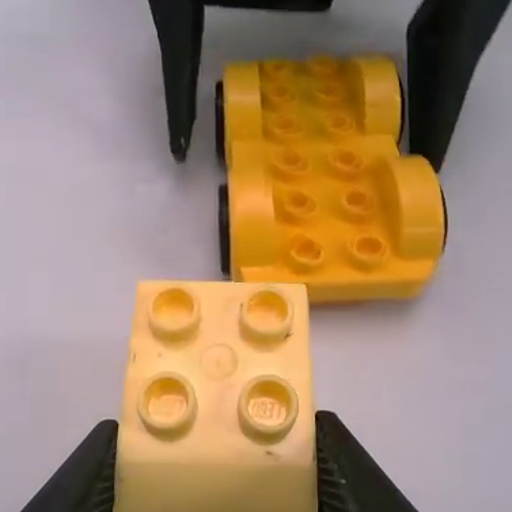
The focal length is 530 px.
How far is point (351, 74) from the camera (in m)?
0.181
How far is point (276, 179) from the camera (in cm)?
15.8
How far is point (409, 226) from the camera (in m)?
0.138
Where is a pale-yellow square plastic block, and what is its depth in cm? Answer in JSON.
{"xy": [215, 484], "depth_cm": 8.2}
